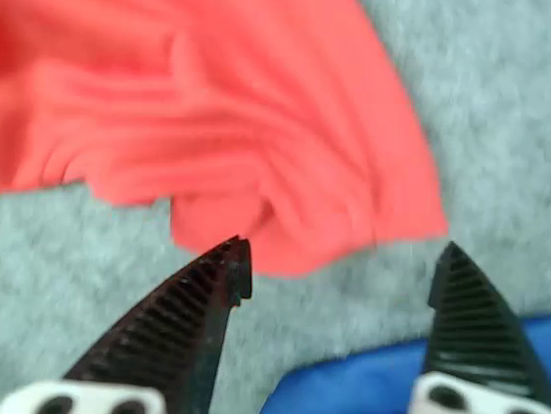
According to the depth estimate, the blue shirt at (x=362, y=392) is 20.9 cm from the camera.
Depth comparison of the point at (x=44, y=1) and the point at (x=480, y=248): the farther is the point at (x=480, y=248).
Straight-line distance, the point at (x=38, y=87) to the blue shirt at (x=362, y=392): 18.7 cm.
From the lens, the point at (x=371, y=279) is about 19.4 cm away.
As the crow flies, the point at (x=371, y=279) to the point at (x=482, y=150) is 7.0 cm.
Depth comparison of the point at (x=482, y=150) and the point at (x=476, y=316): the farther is the point at (x=482, y=150).
